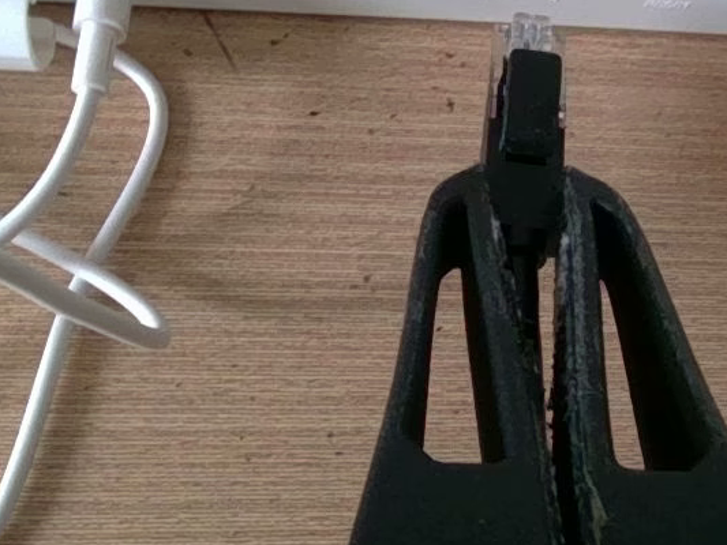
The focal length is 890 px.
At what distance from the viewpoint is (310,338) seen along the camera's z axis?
0.147 meters

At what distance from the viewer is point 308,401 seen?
0.472 feet

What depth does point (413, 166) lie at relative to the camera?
156mm

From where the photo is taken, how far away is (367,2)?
6.25 inches

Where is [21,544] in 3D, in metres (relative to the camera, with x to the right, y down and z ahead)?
(-0.050, 0.040, 0.137)

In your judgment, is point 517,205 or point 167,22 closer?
point 517,205

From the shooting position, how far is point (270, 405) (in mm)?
143

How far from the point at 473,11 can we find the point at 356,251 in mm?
50

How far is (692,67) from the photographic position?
0.164 metres

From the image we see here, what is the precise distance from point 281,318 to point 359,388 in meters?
0.017

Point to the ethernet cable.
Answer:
(529, 83)

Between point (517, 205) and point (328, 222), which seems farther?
point (328, 222)

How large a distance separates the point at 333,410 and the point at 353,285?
0.021 m

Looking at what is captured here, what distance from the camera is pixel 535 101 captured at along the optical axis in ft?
0.387

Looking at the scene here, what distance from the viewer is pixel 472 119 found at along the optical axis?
0.523ft

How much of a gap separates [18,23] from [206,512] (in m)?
0.078

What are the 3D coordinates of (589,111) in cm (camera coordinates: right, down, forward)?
(4.2, -3.0, 16.1)
